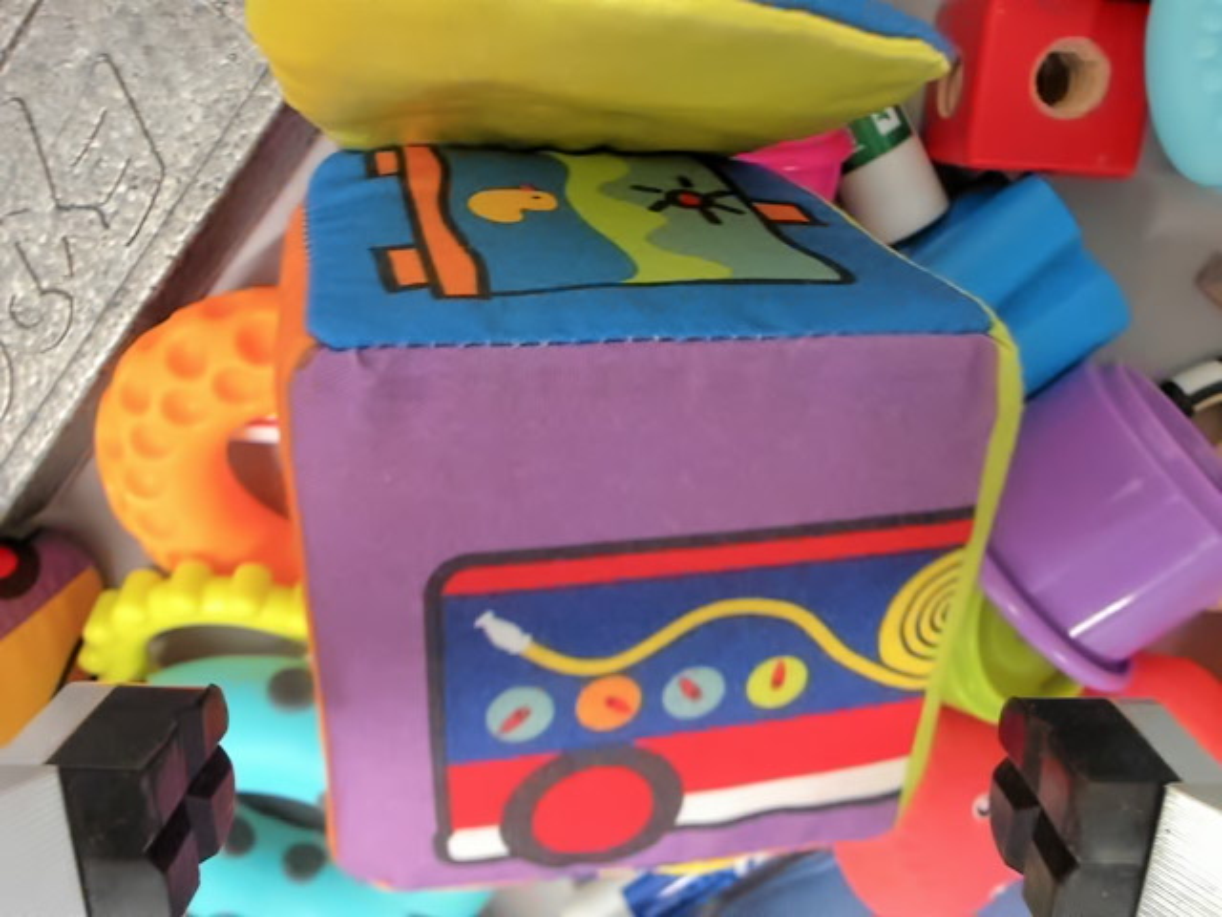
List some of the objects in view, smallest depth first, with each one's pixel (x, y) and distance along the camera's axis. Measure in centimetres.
1. yellow fabric toy: [623, 75]; 10.3 cm
2. purple plastic cup: [1106, 539]; 16.9 cm
3. pink plastic cup: [816, 163]; 17.4 cm
4. light blue plastic toy: [1016, 247]; 17.6 cm
5. orange teething ring: [172, 404]; 17.8 cm
6. silver metal box: [140, 140]; 18.2 cm
7. red wooden block: [1037, 85]; 18.4 cm
8. light blue plastic toy: [272, 740]; 19.0 cm
9. red plastic toy: [942, 858]; 19.1 cm
10. turquoise spotted toy: [275, 860]; 24.0 cm

